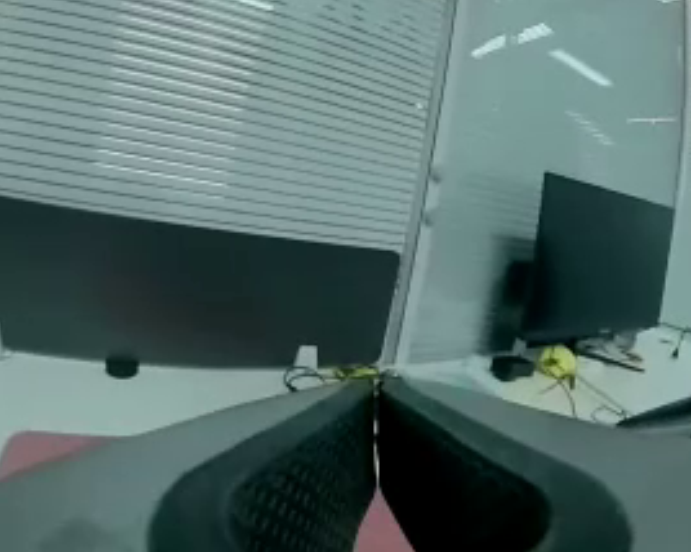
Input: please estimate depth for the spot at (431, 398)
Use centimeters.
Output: It's roughly 10.2 cm from the lens.
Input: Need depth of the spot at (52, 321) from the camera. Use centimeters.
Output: Estimated at 53.4 cm.
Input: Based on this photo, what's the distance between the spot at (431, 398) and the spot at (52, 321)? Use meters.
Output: They're about 0.640 m apart.
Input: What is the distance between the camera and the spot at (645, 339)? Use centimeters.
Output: The depth is 117.2 cm.
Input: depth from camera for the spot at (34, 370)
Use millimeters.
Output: Roughly 511 mm from the viewpoint.
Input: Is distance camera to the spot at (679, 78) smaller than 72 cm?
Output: no
